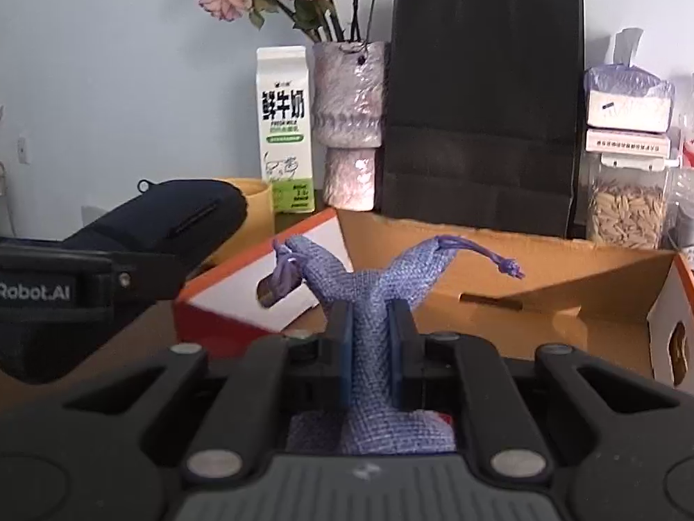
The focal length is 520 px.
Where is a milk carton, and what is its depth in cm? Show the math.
Pixel: (286, 127)
Edge pixels: (280, 47), (288, 212)
Apparent span = sqrt((288 - 280)^2 + (212 - 47)^2) = 165 px
Real span: about 23.5 cm
Distance = focal length * real span / apparent span = 520 * 23.5 / 165 = 74.1 cm
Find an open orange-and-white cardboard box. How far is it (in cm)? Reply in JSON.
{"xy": [610, 301], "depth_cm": 41.0}
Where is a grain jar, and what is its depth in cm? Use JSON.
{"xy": [626, 203], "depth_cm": 55.2}
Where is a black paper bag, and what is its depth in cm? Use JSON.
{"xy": [485, 106], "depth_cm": 62.4}
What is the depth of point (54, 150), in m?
1.313
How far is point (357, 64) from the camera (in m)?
0.681
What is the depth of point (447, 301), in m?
0.459
